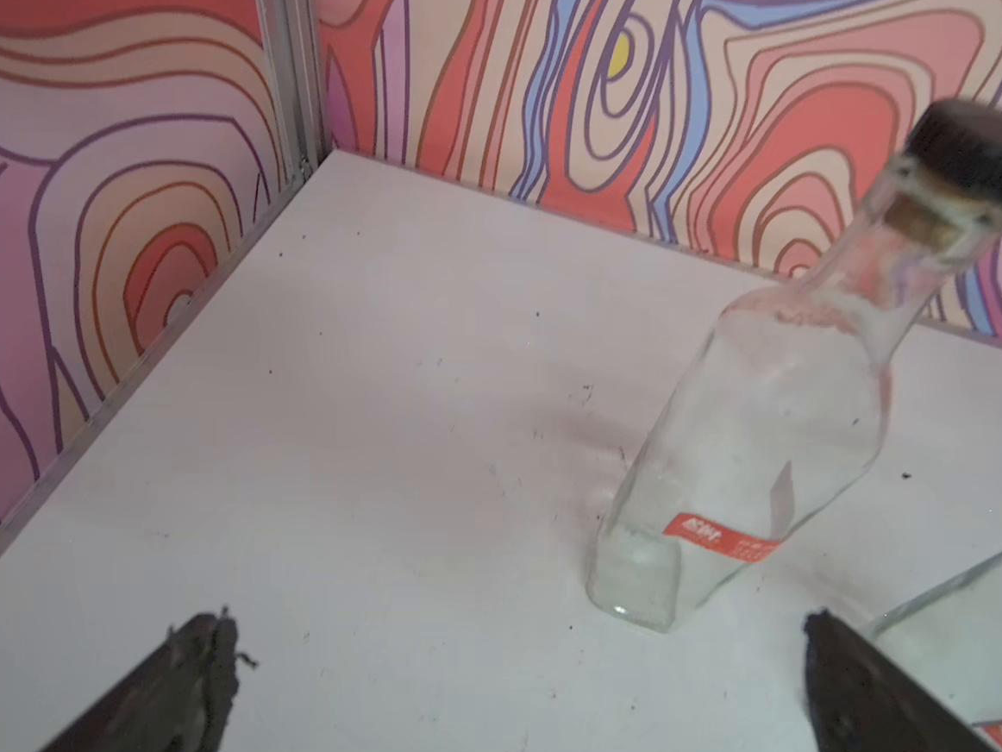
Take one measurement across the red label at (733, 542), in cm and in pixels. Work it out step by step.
True size ≈ 4.0 cm
Opposite edges: (670, 522), (769, 554)
Apparent size = √((769 − 670)² + (554 − 522)²) = 104 px
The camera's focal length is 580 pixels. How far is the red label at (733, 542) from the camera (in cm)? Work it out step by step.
Distance = focal length × true size ÷ apparent size = 580 × 4.0 ÷ 104 = 22.3 cm
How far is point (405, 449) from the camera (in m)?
0.36
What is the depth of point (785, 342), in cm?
17.2
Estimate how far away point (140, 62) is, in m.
0.36
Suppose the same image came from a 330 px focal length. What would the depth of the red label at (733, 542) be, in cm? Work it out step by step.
Distance = focal length × true size ÷ apparent size = 330 × 4.0 ÷ 104 = 12.7 cm
